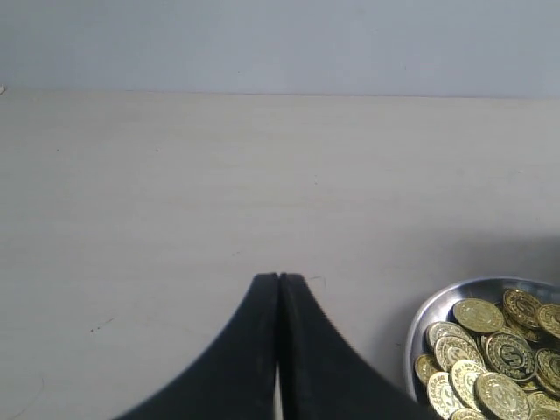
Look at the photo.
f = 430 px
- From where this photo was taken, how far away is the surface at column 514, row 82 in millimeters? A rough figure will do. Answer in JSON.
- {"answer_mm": 682}
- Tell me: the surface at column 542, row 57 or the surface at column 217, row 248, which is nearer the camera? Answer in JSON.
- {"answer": "surface at column 217, row 248"}
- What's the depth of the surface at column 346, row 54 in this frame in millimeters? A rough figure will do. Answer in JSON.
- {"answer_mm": 648}
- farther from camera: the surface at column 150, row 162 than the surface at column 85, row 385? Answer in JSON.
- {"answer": true}
